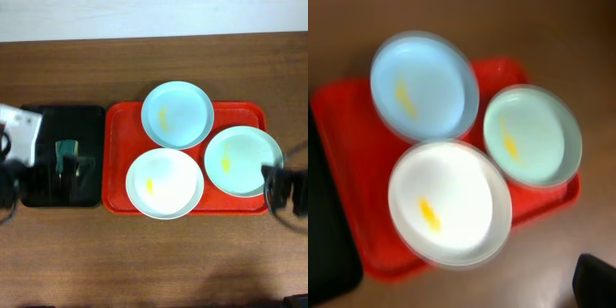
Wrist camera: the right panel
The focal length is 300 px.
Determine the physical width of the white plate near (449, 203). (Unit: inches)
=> 7.3 inches.
